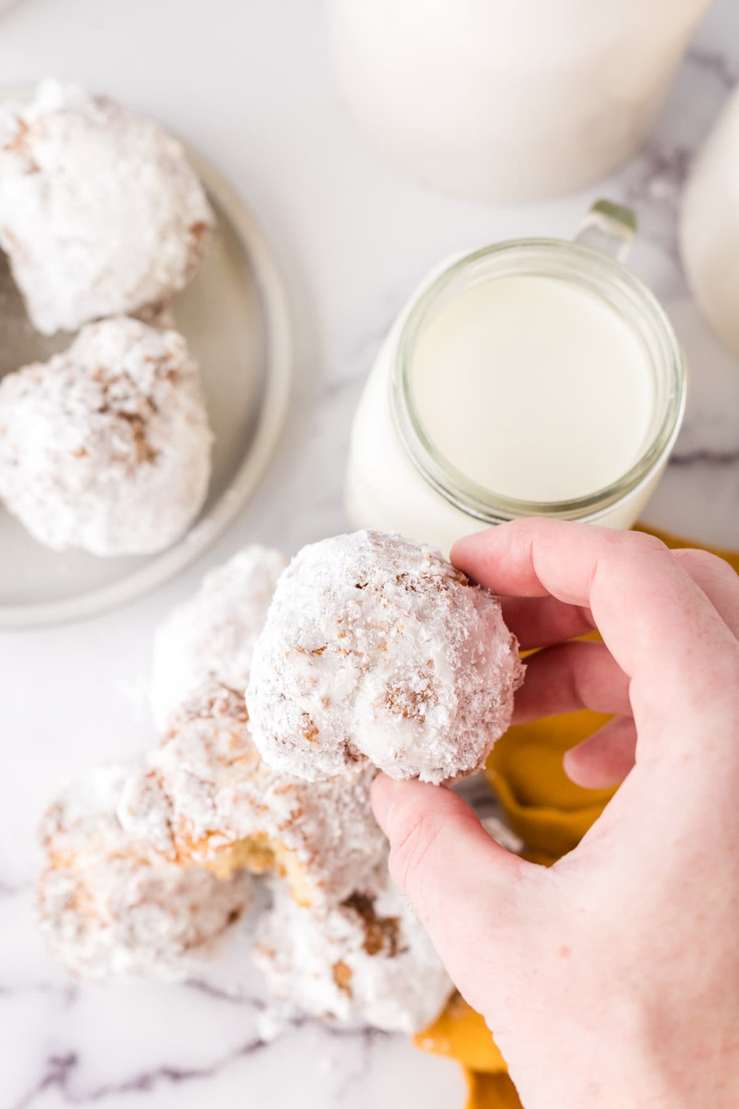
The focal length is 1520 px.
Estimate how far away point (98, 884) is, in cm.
41.8
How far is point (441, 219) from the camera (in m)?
0.490
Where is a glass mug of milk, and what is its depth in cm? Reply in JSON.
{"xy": [518, 390], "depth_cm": 37.8}
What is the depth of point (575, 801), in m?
0.455
